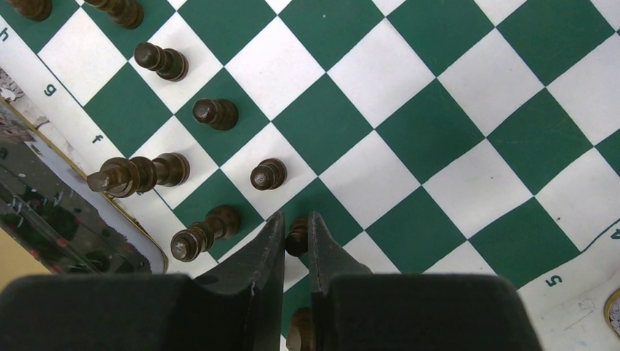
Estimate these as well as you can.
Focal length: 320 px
Q1. Is the dark pawn at <296, 238> at a distance of less than 1 inch from the tips of the gripper fingers?
A1. yep

